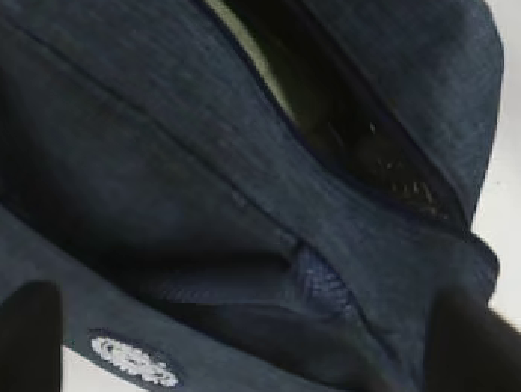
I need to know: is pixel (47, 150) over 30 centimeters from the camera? no
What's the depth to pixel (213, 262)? Around 20.5 centimeters.
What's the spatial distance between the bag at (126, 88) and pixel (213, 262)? About 5.9 centimeters apart.
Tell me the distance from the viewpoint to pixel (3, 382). 9.3 centimeters, roughly.
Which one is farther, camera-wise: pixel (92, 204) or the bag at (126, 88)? I'd go with pixel (92, 204).
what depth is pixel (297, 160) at 18.4 centimeters from the camera.
